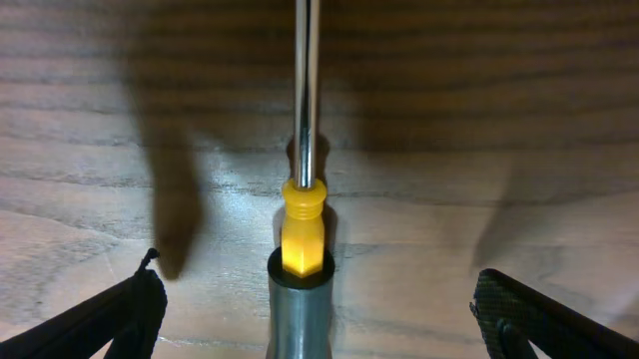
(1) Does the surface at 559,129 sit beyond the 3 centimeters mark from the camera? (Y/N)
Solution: Y.
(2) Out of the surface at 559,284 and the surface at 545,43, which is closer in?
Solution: The surface at 545,43.
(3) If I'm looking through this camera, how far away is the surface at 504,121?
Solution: About 7.6 centimeters.
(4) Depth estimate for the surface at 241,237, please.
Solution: About 9.3 centimeters.
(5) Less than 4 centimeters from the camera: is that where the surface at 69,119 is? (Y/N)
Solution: N.
